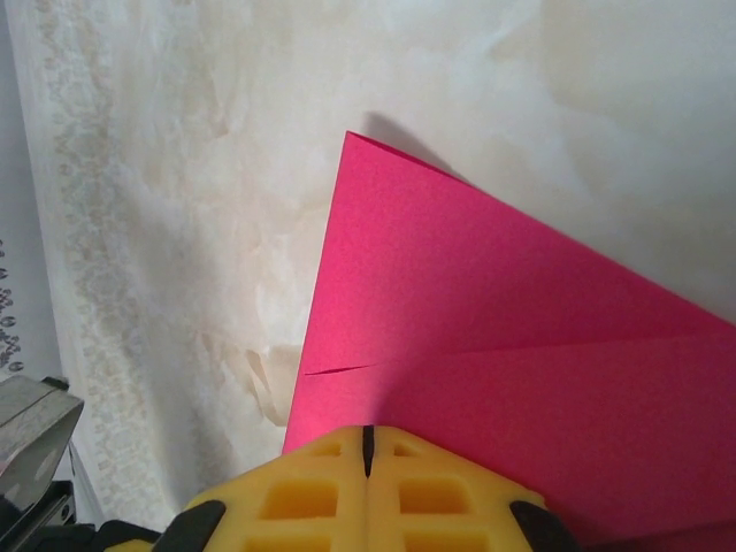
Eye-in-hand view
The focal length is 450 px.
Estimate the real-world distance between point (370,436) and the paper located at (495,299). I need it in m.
It comes to 0.036 metres.
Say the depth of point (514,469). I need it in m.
I'd estimate 0.069 metres.
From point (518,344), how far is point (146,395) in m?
My estimate is 0.238 metres.
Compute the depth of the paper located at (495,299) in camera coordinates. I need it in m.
0.068 metres or so.
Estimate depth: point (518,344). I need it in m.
It's roughly 0.066 metres from the lens.
